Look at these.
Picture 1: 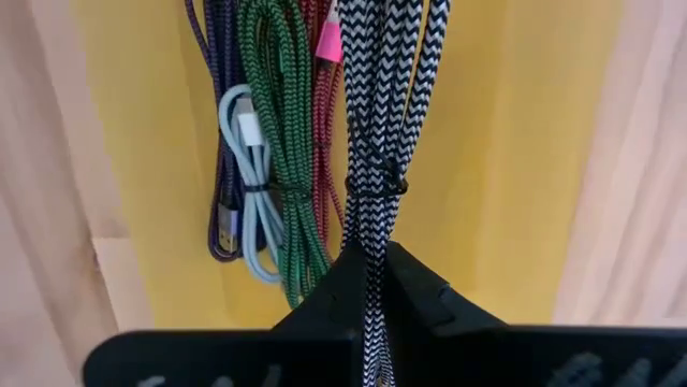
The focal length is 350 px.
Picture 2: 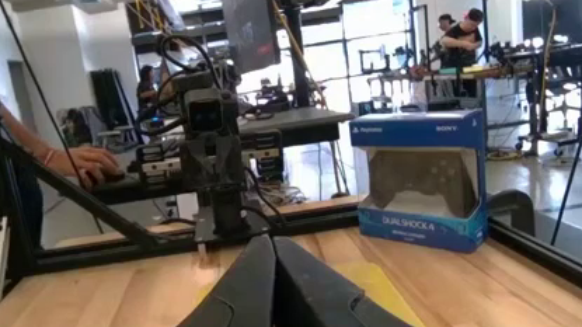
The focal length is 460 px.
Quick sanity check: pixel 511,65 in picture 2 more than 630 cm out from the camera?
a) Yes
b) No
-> b) No
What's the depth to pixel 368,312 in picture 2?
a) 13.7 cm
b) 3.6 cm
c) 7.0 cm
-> c) 7.0 cm
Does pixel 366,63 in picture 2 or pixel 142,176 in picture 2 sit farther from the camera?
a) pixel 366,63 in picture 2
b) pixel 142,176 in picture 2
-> a) pixel 366,63 in picture 2
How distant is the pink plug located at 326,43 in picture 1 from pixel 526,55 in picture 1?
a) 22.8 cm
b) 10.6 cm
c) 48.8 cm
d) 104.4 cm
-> b) 10.6 cm
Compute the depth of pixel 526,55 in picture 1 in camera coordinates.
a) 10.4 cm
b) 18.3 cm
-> b) 18.3 cm
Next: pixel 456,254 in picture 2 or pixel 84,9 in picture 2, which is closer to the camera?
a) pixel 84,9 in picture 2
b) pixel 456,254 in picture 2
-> b) pixel 456,254 in picture 2
